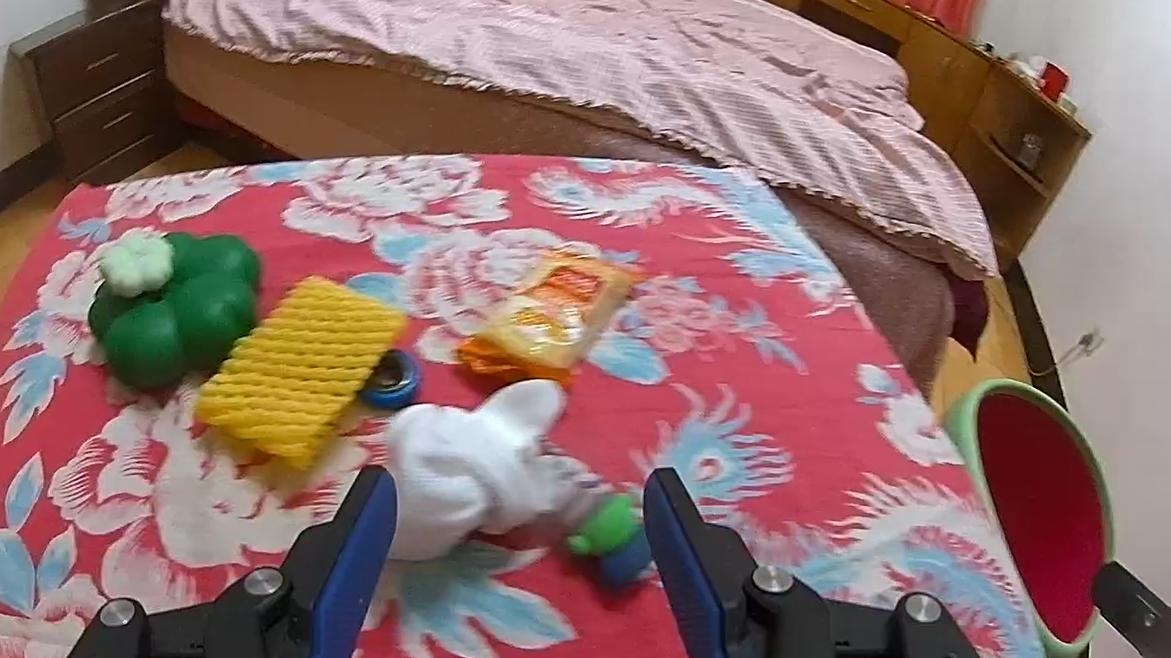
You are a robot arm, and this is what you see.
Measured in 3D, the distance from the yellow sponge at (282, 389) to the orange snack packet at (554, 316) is 117 mm.
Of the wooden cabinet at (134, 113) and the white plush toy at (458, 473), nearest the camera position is the white plush toy.
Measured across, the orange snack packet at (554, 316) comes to 41 mm.
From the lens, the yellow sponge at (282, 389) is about 186 mm away.
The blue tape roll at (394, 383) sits 213 mm from the camera.
